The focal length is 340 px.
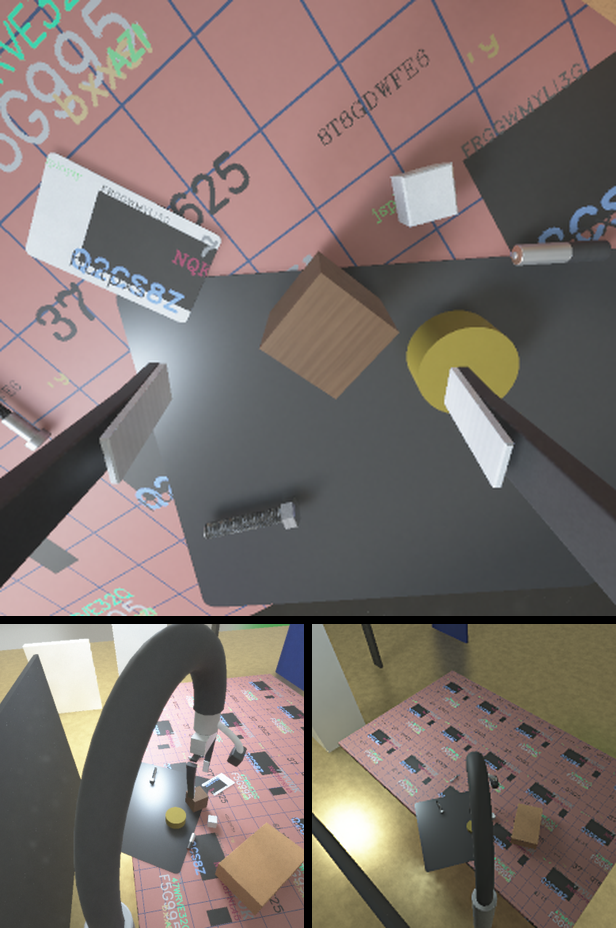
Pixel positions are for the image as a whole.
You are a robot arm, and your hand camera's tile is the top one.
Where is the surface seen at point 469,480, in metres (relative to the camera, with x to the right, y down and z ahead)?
(0.111, 0.118, 0.235)

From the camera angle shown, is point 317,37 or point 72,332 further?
point 72,332

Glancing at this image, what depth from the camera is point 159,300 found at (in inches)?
7.38

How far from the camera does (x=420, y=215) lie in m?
0.151

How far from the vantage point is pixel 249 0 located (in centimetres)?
14.2

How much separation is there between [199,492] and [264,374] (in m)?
0.106

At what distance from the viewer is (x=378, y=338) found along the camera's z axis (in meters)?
0.149

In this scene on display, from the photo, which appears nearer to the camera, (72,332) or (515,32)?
(515,32)

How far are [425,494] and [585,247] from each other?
0.184m

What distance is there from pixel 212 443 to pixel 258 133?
7.22 inches

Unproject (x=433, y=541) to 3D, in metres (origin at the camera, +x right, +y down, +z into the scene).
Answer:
(0.094, 0.174, 0.256)

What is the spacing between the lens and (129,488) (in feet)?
0.782

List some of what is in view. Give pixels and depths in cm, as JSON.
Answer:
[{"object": "card", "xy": [119, 239], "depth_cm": 17.6}, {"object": "bolt", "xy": [256, 520], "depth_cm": 23.3}, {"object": "battery", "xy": [560, 252], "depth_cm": 16.8}, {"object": "cube", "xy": [328, 326], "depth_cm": 14.6}, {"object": "cylinder", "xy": [461, 349], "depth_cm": 17.3}, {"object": "block", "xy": [425, 195], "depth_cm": 14.8}]

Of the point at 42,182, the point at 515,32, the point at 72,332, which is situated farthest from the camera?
the point at 72,332

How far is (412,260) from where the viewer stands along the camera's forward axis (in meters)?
0.181

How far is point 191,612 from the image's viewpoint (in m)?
0.287

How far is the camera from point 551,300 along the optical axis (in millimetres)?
188

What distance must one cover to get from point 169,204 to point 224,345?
0.262 feet
